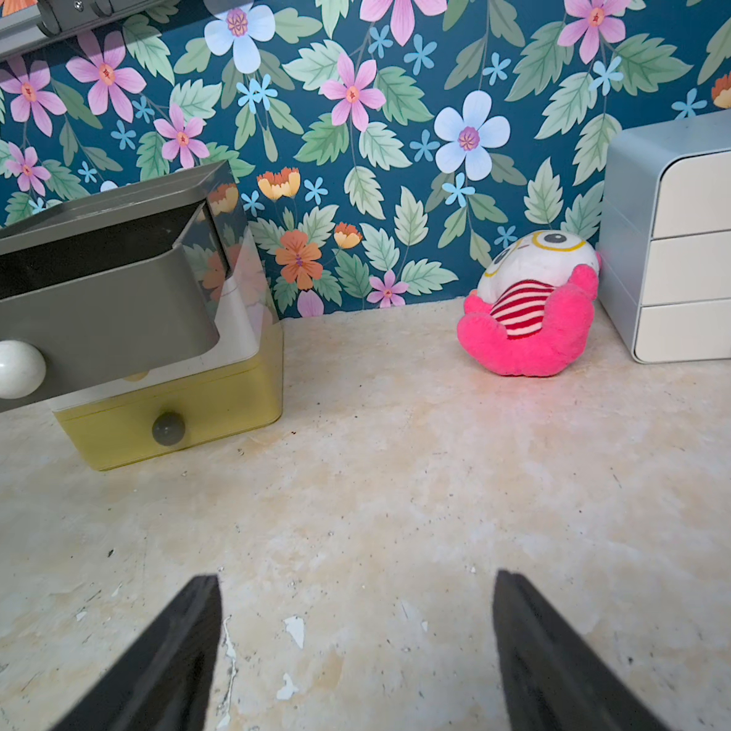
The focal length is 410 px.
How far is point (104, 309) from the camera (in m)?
0.225
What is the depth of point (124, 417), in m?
0.391
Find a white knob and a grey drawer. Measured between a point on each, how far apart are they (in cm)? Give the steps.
White knob: at (11, 363), depth: about 21.3 cm
Grey drawer: at (81, 284), depth: about 21.7 cm
Offset in the image plane: about 5.2 cm
Depth offset = 21.7 - 21.3 = 0.4 cm
Distance = sqrt(offset in the image plane^2 + depth offset^2) = sqrt(5.2^2 + 0.4^2) = 5.2 cm
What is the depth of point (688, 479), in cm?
27.7
